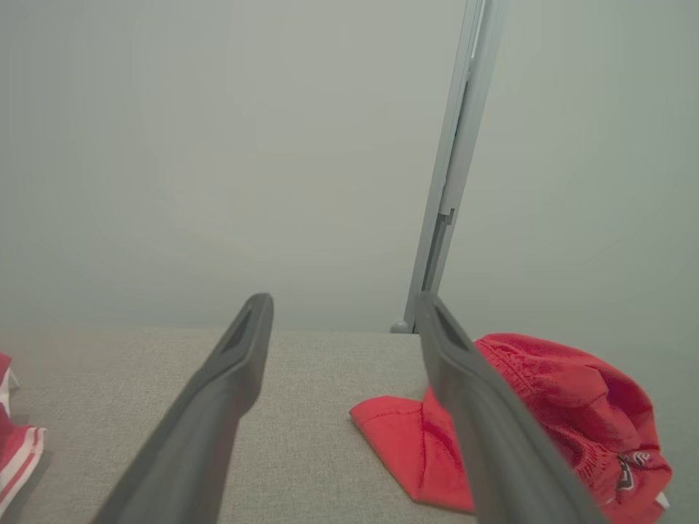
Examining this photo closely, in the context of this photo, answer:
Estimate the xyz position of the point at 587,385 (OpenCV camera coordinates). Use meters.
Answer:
(0.168, 0.088, 0.251)

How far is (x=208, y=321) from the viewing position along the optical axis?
0.709 metres

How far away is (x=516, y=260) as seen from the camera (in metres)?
0.796

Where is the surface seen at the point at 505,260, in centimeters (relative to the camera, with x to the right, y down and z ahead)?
(34.7, -0.3, 79.3)

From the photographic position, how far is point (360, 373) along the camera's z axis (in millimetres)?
380

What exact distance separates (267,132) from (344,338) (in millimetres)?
382

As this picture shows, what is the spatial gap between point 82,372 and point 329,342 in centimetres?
25.3

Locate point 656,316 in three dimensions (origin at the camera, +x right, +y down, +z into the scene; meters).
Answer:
(0.785, 0.139, 0.896)

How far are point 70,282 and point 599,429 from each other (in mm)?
781

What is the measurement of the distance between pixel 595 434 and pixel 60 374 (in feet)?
1.471

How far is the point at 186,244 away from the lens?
0.653m

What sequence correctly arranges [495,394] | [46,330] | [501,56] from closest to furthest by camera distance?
[495,394] → [46,330] → [501,56]

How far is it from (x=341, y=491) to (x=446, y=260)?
59.6 cm

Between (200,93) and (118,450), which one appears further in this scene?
(200,93)

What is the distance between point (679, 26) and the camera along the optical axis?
65.7cm

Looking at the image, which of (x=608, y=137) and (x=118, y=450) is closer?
(x=118, y=450)

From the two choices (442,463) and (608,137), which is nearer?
(442,463)

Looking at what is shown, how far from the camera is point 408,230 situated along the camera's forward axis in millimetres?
727

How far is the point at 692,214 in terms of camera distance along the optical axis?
80.6 cm

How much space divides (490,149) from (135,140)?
646 millimetres

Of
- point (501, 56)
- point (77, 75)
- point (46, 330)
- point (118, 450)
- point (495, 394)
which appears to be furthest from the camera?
point (501, 56)

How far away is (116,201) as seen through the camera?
23.77 inches

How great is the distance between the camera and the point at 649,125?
722mm
